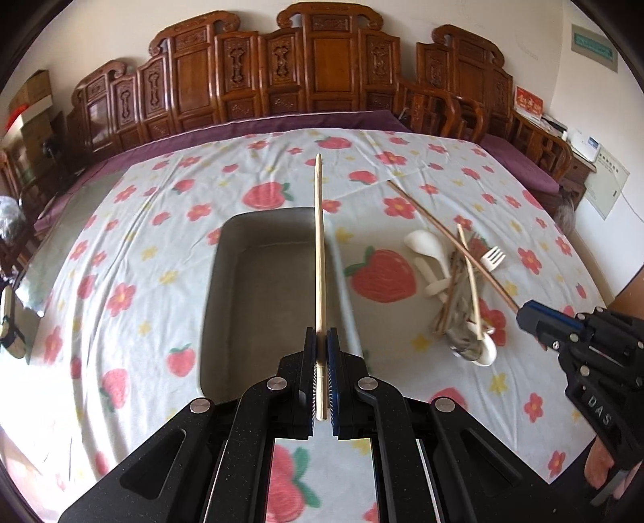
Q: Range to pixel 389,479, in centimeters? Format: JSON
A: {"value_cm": 3.7}
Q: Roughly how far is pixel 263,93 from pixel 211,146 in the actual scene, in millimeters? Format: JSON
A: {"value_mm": 687}
